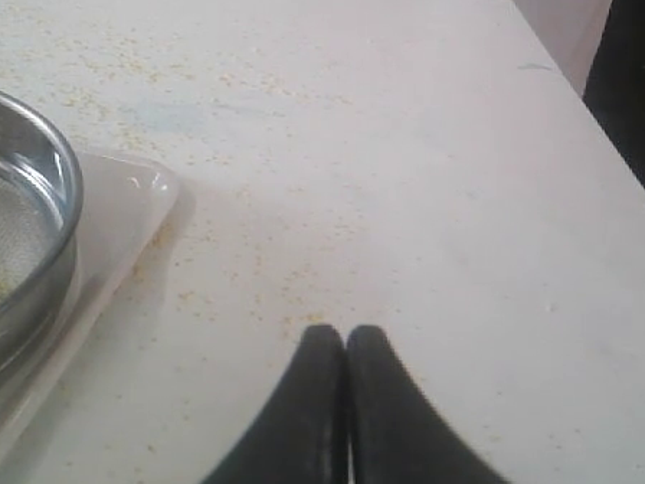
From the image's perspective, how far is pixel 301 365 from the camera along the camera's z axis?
10.3cm

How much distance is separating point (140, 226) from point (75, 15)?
275mm

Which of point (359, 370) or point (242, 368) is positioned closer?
point (359, 370)

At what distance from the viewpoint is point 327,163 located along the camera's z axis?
444 mm

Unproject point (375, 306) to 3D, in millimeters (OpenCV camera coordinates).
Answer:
(26, 31, 352)

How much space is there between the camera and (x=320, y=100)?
50.5 cm

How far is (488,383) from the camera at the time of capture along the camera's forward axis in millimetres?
323

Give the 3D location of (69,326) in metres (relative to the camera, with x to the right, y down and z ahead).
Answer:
(-0.110, 0.036, 0.316)

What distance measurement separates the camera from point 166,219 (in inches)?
15.06

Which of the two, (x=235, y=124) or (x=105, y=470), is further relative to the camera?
(x=235, y=124)

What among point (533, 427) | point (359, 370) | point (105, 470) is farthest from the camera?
point (533, 427)

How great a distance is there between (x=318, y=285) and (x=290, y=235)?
4.0 centimetres

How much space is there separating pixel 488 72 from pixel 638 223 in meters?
0.201

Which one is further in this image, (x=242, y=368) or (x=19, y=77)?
(x=19, y=77)

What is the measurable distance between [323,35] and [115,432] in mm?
407

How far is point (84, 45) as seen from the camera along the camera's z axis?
0.523 metres

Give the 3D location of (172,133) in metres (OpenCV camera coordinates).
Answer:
(-0.095, -0.069, 0.448)

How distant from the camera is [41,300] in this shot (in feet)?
0.933

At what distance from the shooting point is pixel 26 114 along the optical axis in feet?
1.173

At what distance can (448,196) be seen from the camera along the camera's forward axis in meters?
0.432

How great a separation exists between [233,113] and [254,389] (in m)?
0.228

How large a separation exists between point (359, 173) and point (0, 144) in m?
0.203

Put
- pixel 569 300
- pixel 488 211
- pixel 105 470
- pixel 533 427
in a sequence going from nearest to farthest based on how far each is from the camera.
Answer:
pixel 105 470
pixel 533 427
pixel 569 300
pixel 488 211
